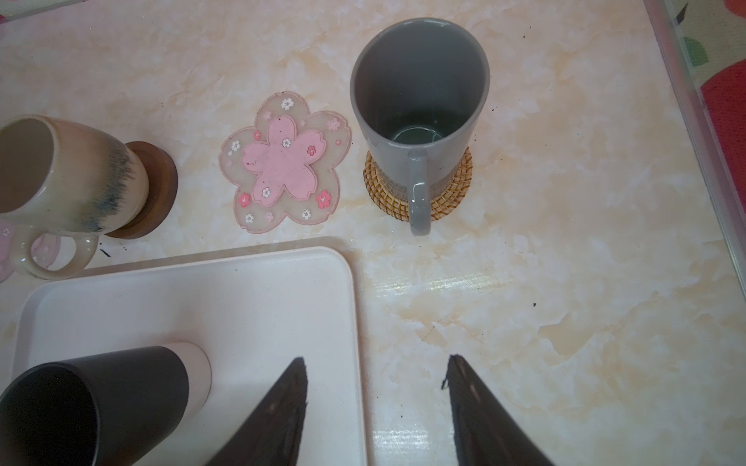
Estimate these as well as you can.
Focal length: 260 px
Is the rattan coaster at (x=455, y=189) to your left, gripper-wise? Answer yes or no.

No.

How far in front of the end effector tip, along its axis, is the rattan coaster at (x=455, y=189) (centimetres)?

Estimated 17.4 centimetres.

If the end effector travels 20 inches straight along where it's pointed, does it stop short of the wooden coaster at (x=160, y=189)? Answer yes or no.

No.

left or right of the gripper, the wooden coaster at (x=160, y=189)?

Left.

